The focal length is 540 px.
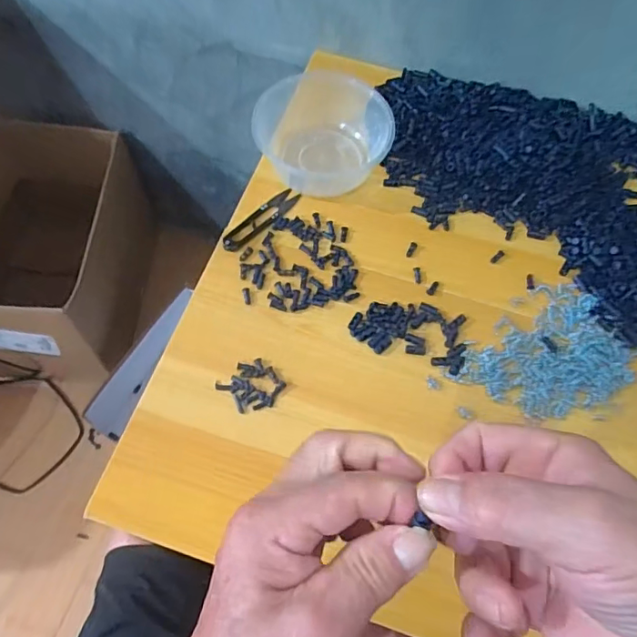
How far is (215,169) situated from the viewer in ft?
3.173

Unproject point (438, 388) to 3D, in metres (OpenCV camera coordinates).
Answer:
(0.107, 0.062, 0.480)

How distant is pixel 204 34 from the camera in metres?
0.729

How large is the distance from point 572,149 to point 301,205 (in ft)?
0.989

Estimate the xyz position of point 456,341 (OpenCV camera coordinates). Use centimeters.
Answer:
(12.8, 2.2, 49.9)

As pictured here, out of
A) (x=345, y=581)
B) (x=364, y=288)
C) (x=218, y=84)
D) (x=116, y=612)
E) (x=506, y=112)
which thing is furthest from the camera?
(x=218, y=84)

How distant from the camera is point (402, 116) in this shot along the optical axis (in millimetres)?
613

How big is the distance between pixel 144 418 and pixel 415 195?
355mm

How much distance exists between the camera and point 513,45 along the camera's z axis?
1.949 feet

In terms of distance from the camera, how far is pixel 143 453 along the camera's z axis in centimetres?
44.9

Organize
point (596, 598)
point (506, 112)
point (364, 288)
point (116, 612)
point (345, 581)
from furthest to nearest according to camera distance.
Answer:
point (506, 112) → point (364, 288) → point (116, 612) → point (345, 581) → point (596, 598)

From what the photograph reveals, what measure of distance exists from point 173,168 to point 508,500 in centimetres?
94.8

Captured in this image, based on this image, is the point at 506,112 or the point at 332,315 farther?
the point at 506,112

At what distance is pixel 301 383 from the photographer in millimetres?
480

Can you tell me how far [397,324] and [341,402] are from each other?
0.093 metres

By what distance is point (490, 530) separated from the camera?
187 millimetres

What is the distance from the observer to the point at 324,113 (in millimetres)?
590

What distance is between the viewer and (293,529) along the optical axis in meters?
0.204

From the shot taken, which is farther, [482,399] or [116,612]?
[482,399]

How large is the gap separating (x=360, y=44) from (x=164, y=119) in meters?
0.382

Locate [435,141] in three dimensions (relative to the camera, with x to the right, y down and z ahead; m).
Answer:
(0.131, -0.198, 0.599)

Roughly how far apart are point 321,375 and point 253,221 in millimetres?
182
